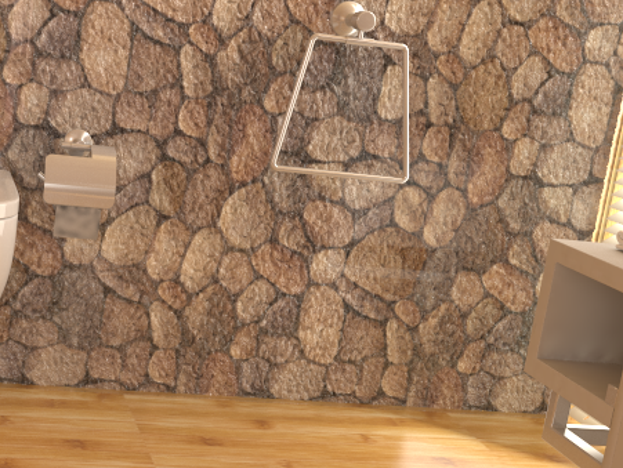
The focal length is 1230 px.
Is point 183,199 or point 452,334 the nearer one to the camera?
point 183,199

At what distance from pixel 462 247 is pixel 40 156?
3.44 feet

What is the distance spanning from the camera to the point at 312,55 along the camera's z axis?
2853mm

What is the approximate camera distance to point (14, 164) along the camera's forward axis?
270 cm

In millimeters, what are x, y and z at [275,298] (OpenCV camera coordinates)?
(-87, 156, 2944)

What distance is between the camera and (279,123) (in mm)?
2863

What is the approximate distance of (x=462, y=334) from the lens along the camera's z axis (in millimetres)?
3106

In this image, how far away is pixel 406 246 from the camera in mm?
3014

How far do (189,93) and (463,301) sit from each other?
866 mm

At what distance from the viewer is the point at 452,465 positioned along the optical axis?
2741 mm

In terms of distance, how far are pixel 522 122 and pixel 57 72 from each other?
112 centimetres

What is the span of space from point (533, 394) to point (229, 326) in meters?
0.83

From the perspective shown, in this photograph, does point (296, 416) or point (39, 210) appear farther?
point (296, 416)

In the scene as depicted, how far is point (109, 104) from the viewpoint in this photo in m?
2.74

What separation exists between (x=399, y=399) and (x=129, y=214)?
84cm

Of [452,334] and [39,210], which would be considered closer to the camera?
[39,210]

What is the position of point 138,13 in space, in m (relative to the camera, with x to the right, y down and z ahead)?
(-0.38, -0.49, 2.72)

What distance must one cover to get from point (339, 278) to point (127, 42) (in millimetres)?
756

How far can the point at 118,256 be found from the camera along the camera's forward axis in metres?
2.81

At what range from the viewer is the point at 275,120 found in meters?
2.86

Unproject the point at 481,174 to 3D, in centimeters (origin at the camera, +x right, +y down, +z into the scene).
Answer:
(41, -14, 303)
